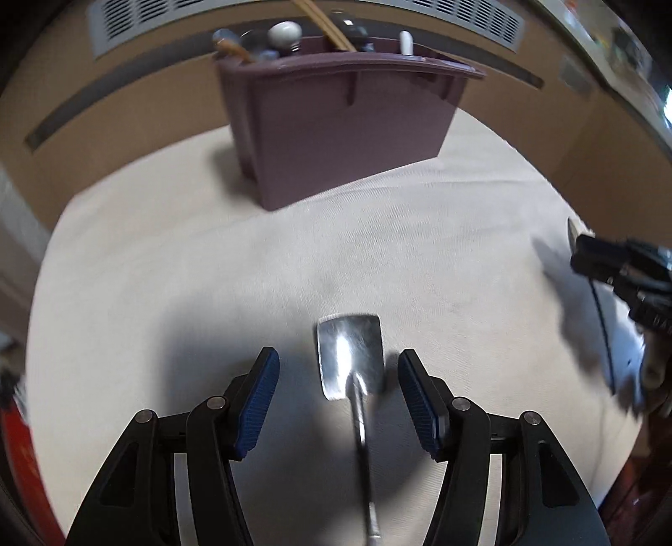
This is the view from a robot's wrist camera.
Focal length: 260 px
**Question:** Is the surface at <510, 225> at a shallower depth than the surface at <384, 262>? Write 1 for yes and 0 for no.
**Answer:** 0

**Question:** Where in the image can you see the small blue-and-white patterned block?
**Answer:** No small blue-and-white patterned block in view.

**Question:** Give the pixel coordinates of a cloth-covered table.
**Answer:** <167, 234>

